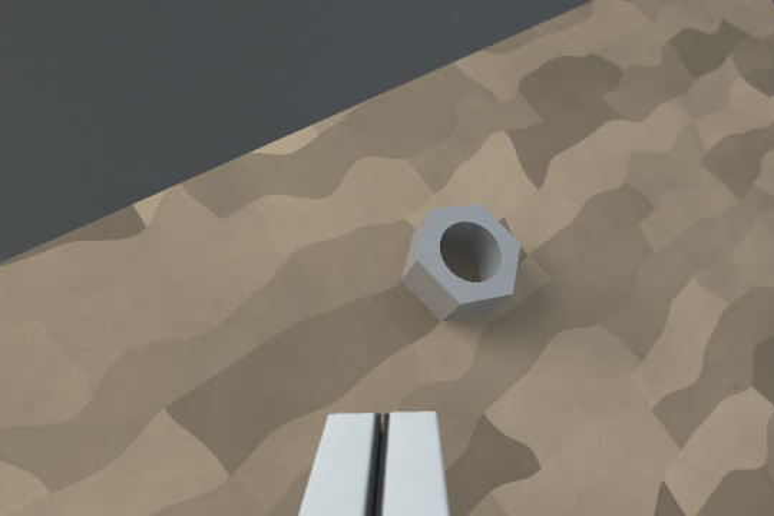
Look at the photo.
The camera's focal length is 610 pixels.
Q: Within 2 cm, is the end effector aimed at pixel <197, 417>?
A: no
Q: In order to align with the nut, should the arm translate left or right?
A: right
Q: Would the gripper still be short of pixel <197, 417> after advancing 8 cm in the direction it points?
A: no
Q: what's the in-plane offset to pixel <761, 15> from the tool tip's line
(in cm)
A: right by 19.9 cm, up by 4.5 cm
Q: What's the depth to the nut (cm)?
A: 20.3 cm
